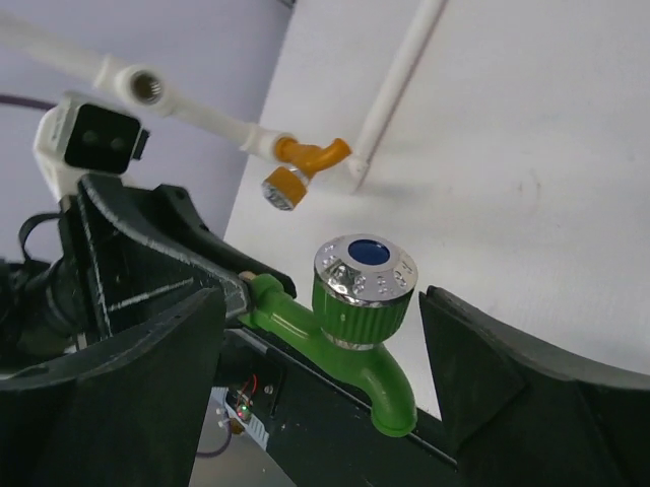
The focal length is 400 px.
farther from camera (the surface at <26, 91> vs the surface at <183, 419>): the surface at <26, 91>
the surface at <290, 372> / the surface at <183, 419> distance: 0.464 metres
nearer of the surface at <592, 84> and the surface at <290, 372>: the surface at <592, 84>
farther of the surface at <10, 162> and the surface at <66, 459>: the surface at <10, 162>
